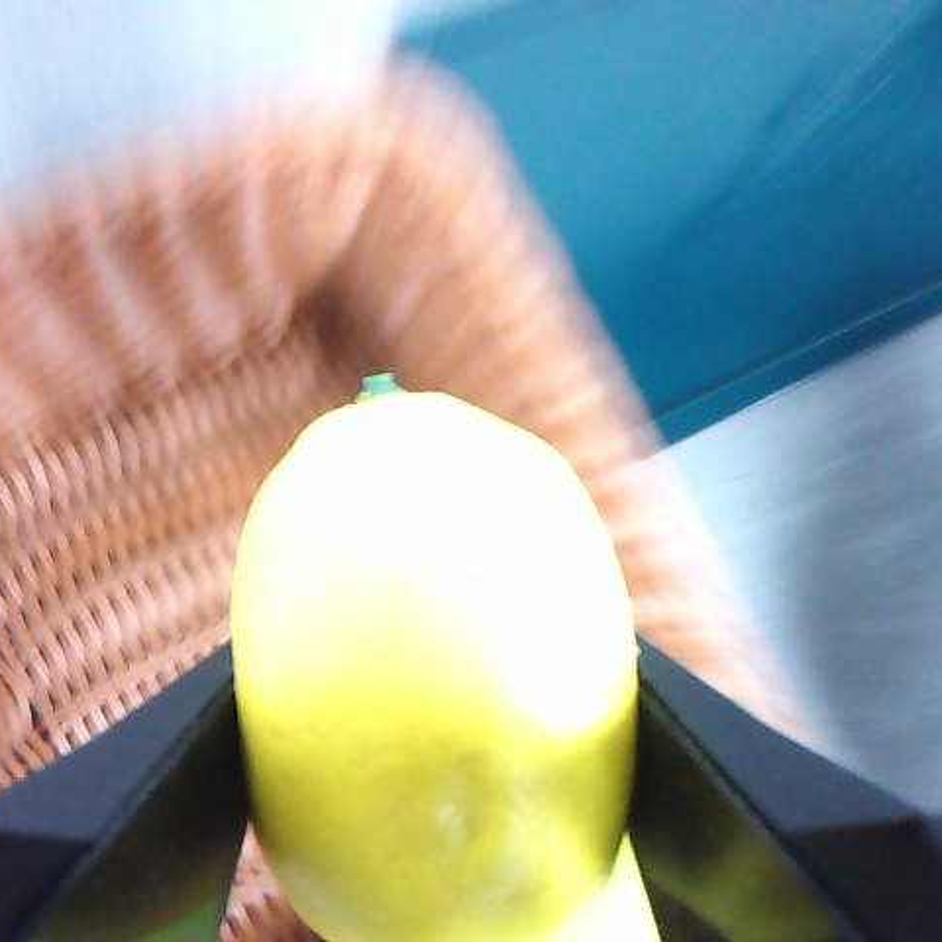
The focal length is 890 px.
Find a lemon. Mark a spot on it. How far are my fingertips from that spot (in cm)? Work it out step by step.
Where the fingertips would meet: at (434, 652), depth: about 13.3 cm
Lemon: at (438, 670), depth: about 8.7 cm
Forward = object depth - fingertip depth = 8.7 - 13.3 = -4.6 cm
Right of the fingertips: about 0.0 cm
Down from the fingertips: about -0.8 cm
Total distance = sqrt(forward^2 + right^2 + down^2) = sqrt((-4.6)^2 + 0.0^2 + (-0.8)^2) = 4.7 cm
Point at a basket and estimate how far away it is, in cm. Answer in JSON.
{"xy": [50, 532], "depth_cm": 24.9}
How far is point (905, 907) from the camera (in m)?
0.061
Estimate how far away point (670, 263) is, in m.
0.298
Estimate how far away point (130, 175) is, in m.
0.209
